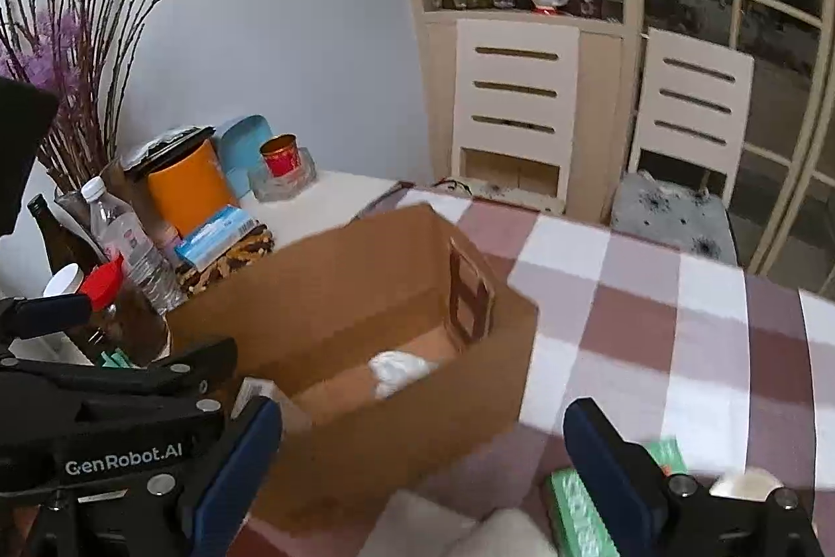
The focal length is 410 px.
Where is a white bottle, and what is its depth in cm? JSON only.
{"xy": [116, 230], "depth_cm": 39.7}
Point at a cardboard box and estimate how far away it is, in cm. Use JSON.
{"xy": [396, 280], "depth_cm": 36.7}
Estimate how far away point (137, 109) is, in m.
0.521
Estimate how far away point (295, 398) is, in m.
0.390
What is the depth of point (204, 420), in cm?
10.0
